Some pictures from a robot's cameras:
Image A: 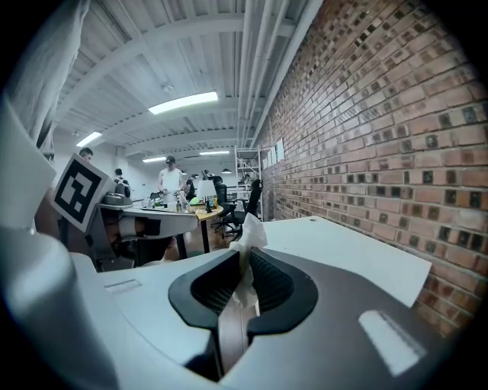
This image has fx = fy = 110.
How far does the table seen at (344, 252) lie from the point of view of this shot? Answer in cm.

approx. 33.0 centimetres

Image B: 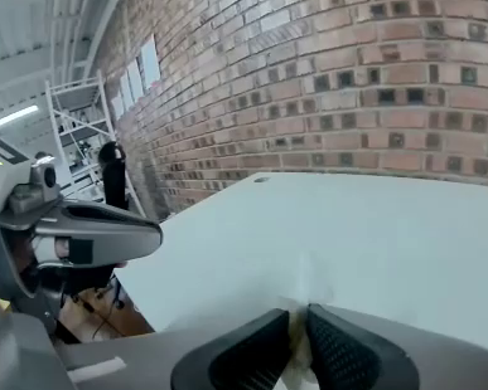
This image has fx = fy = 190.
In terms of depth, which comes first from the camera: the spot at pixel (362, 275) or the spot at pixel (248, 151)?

the spot at pixel (362, 275)

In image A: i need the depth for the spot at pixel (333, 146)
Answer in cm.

approx. 60.7 centimetres

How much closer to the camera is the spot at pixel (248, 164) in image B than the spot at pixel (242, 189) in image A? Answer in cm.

212.4 centimetres

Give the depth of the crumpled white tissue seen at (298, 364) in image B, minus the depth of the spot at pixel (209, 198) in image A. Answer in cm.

-126.7 centimetres

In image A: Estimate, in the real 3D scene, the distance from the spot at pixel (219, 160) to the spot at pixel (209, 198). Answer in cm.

approx. 307.6 centimetres

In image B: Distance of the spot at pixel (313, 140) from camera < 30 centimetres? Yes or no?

no

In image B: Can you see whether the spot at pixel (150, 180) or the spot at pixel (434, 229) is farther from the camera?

the spot at pixel (150, 180)

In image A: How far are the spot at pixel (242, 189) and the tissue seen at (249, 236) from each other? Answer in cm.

approx. 284.7 centimetres

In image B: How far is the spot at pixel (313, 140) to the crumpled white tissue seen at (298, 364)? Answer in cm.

approx. 60.8 centimetres

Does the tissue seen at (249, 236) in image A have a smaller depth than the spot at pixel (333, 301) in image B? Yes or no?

yes

